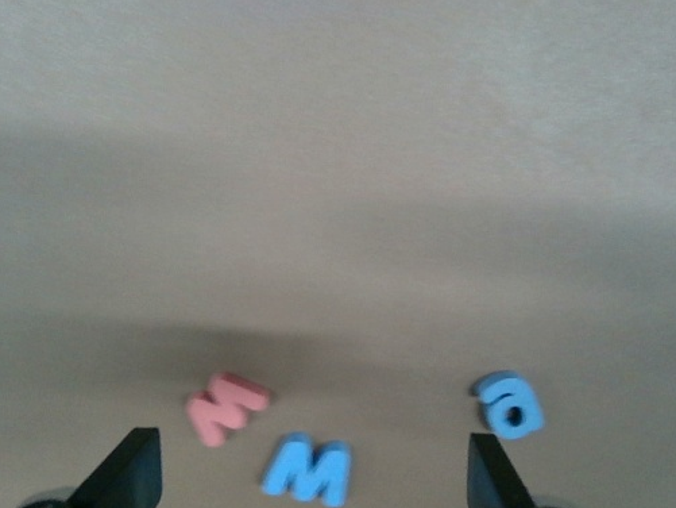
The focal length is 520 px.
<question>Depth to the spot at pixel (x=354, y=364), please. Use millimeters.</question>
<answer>The spot at pixel (x=354, y=364) is at a depth of 240 mm.</answer>
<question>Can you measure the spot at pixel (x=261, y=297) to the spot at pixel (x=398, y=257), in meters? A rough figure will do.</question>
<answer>The real-world distance between the spot at pixel (x=261, y=297) and the spot at pixel (x=398, y=257) is approximately 0.06 m.</answer>
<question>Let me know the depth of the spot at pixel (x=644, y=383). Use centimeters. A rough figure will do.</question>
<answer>From where the picture was taken, the spot at pixel (x=644, y=383) is about 25 cm away.</answer>
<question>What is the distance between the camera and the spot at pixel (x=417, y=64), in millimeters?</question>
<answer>The distance between the lens and the spot at pixel (x=417, y=64) is 210 mm.</answer>
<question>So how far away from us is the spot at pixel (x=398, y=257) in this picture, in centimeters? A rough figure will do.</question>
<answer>The camera is separated from the spot at pixel (x=398, y=257) by 23 cm.</answer>
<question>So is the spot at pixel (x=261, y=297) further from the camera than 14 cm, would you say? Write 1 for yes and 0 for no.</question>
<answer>1</answer>
